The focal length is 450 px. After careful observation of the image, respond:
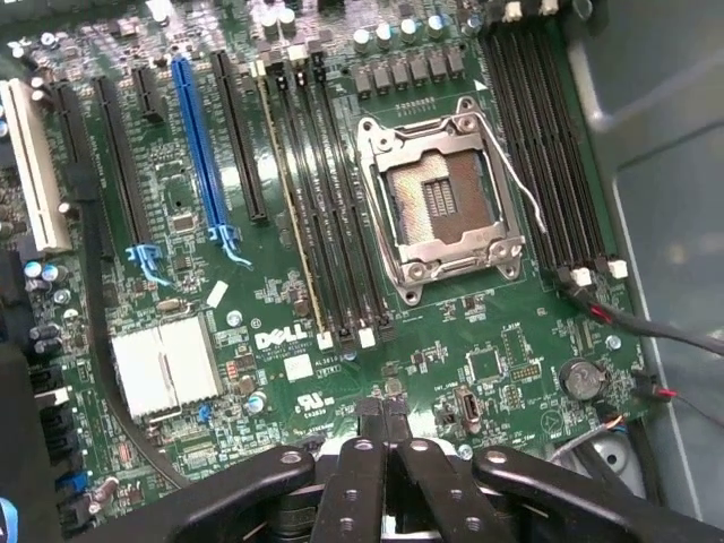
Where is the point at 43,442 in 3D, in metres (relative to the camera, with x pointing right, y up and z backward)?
(-0.145, -0.076, -0.201)

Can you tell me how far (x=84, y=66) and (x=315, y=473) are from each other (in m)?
0.246

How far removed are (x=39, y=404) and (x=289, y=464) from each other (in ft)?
0.589

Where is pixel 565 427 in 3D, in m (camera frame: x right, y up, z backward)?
(0.112, -0.082, -0.243)

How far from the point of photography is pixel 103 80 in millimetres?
226

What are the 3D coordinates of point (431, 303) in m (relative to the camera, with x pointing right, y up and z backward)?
(0.038, -0.014, -0.240)

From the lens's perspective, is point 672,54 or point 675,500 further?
point 675,500

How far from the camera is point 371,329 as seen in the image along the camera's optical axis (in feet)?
0.732

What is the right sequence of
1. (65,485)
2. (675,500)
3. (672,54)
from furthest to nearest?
(675,500)
(65,485)
(672,54)

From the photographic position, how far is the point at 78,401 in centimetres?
22.8

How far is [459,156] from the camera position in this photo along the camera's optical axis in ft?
0.787

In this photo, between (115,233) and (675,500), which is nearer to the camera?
(115,233)

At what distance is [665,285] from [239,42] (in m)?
0.257

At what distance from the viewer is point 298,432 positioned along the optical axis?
0.233 meters

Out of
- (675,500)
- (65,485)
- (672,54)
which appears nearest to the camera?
(672,54)

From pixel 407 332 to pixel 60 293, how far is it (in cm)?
18.1

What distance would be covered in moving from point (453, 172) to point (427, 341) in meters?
0.092

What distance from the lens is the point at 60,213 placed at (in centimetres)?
22.4

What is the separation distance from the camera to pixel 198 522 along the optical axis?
3.11 inches

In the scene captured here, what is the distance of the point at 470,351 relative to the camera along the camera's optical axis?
0.241 metres

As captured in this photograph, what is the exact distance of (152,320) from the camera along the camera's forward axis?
0.231m

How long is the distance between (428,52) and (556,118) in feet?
0.261
